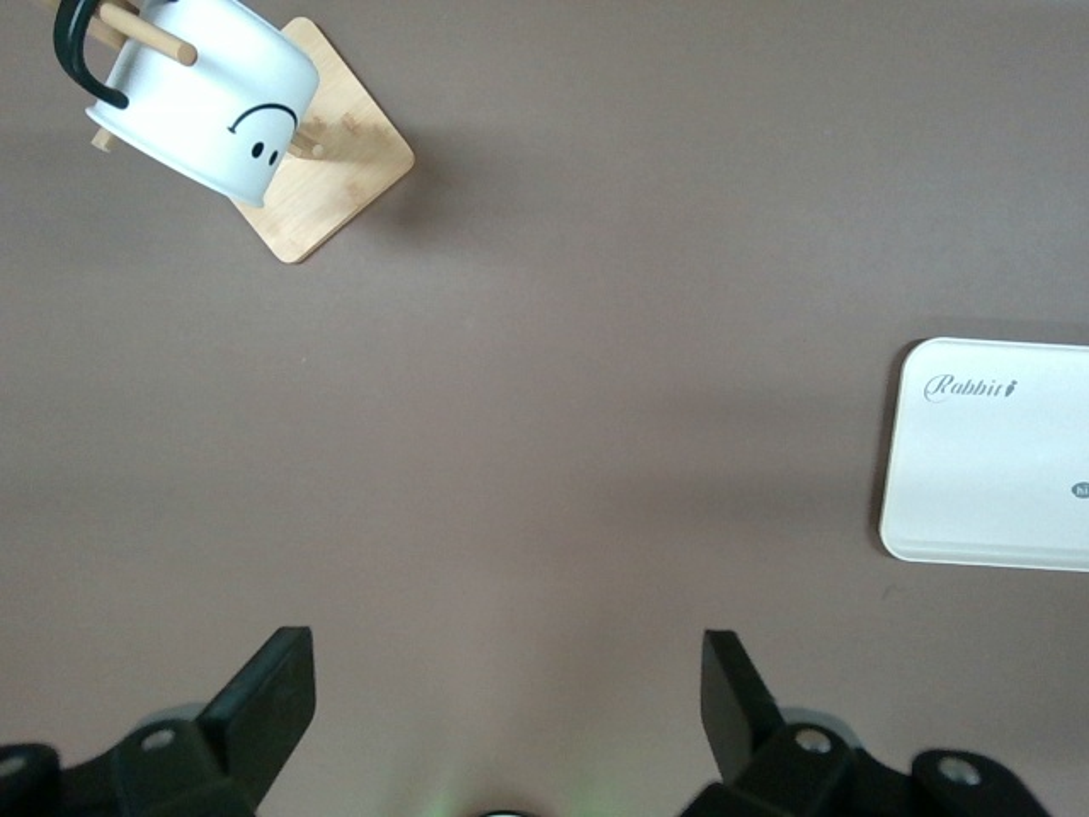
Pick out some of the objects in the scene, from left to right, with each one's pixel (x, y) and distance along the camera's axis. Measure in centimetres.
- white mug: [225, 121]; 33.2 cm
- wooden mug rack: [344, 154]; 59.9 cm
- white plastic box: [989, 465]; 64.1 cm

